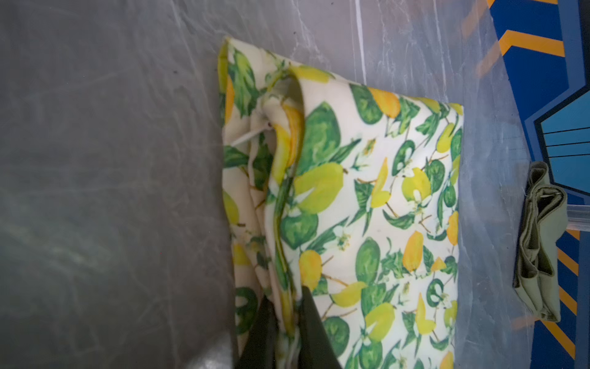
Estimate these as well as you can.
the folded edge layers at (288, 223) fingertip range: 3.7 cm
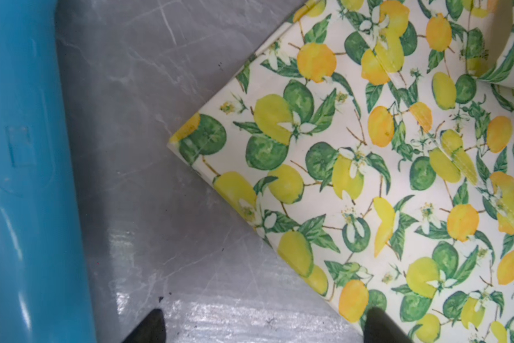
the light-blue toy at (7, 139) fingertip range: 10.9 cm
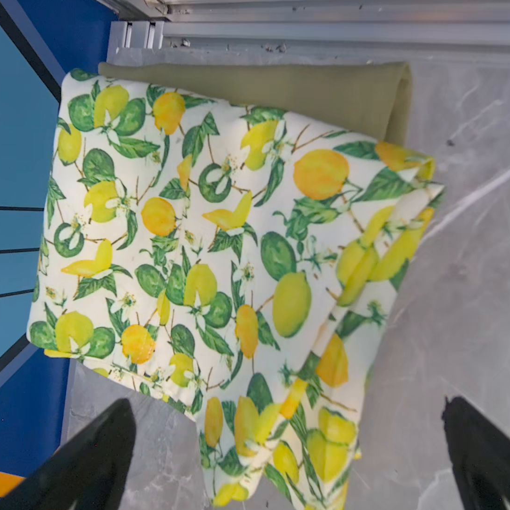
the olive-green skirt at (288, 85) fingertip range: 14.8 cm
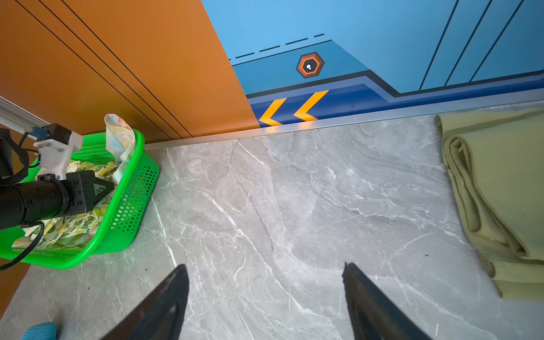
the basket at (132, 191) fingertip range: 40.3 cm
